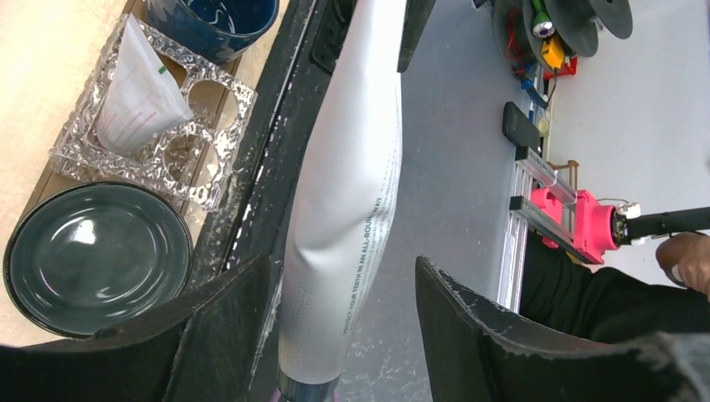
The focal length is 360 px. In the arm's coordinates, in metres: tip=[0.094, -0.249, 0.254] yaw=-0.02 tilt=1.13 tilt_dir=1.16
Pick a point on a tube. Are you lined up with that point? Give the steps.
Tube: pixel (348, 179)
Going straight down, the gripper lands at: (188, 258)
Error right in the picture ≈ -0.035 m, ignoring height (the point only appears right of the landing spot because of the viewpoint)
Error up in the picture ≈ 0.020 m
Picture right, in the arm's axes = (cos(yaw), sin(yaw)) = (cos(-0.02), sin(-0.02)) = (1.000, -0.020)
Picture up, in the arm's axes = (-sin(yaw), cos(yaw)) = (0.020, 1.000)
Move = error right * picture right + error up * picture up = -0.035 * (1.000, -0.020) + 0.020 * (0.020, 1.000) = (-0.035, 0.021) m
Target = tip + move = (0.094, -0.249) + (-0.035, 0.021) = (0.059, -0.228) m
Distance to move = sqrt((-0.035)^2 + 0.021^2) = 0.041 m
Lined up (within 0.02 m)? 0.041 >= 0.02, so no
